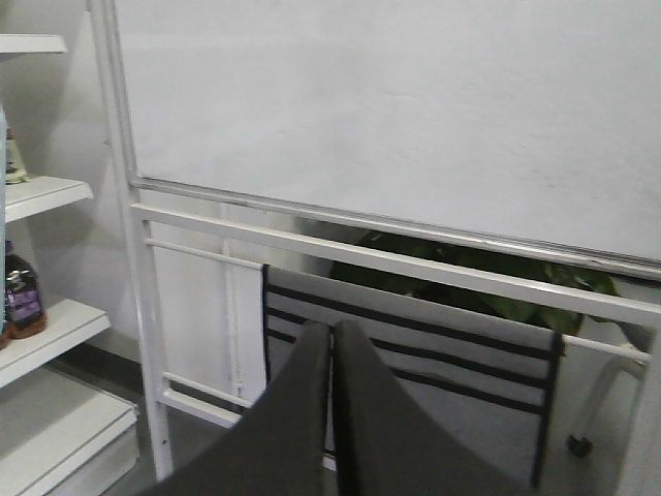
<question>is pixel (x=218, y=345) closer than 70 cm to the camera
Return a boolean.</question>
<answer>False</answer>
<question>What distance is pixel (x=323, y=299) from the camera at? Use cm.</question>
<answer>71.3 cm</answer>
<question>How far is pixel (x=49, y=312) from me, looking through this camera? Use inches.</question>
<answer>47.5 in</answer>
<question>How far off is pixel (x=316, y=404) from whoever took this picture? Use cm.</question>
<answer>8.2 cm</answer>
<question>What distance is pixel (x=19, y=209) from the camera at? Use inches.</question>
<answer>40.5 in</answer>
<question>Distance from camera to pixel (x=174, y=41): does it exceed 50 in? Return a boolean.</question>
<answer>False</answer>
